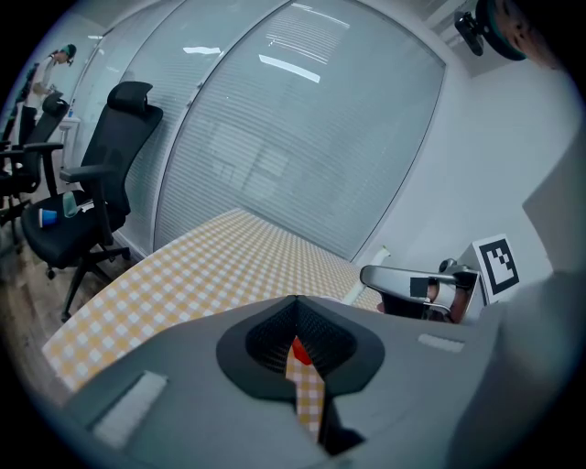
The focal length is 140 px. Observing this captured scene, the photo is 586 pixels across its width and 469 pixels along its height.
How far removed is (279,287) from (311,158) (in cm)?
50.4

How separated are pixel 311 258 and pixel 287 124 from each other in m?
0.543

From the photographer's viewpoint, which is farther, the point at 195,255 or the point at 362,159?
the point at 362,159

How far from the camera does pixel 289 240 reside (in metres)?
0.504

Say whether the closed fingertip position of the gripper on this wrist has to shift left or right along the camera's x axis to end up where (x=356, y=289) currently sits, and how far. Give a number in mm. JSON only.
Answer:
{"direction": "right", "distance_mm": 71}

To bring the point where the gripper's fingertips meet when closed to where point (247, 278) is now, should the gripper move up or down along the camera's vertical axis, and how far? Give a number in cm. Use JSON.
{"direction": "down", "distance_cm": 2.9}

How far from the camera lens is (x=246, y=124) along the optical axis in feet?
1.564

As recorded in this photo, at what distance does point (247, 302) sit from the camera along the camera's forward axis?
19.1 centimetres

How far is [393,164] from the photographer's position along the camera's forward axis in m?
0.528

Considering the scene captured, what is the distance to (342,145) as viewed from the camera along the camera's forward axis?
1.678 feet

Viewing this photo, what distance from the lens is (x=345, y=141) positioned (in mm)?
506

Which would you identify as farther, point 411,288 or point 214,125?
point 214,125

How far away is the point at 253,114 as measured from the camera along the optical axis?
46.3 cm

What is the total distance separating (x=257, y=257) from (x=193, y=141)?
633 millimetres

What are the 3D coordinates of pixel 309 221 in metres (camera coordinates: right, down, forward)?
(0.069, -0.050, 0.611)

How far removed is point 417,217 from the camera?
1.804 ft

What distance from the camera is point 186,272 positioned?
0.561 ft

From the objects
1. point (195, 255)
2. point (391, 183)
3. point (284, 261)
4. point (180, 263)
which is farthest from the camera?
point (391, 183)

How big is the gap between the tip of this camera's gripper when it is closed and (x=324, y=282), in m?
0.273

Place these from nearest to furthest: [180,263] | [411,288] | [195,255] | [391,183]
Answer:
[411,288] → [180,263] → [195,255] → [391,183]

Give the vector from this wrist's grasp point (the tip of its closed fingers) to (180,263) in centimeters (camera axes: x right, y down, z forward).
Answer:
(-18.4, -0.5, 6.8)

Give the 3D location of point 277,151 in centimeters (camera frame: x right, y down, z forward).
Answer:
(-6.5, -33.3, 51.9)

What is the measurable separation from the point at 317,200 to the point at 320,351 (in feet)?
1.846

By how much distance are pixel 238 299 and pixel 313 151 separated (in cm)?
57.4

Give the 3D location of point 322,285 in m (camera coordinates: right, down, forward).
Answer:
(0.076, 0.138, 0.342)

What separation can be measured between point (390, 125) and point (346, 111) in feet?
0.745

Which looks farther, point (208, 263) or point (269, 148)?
point (269, 148)
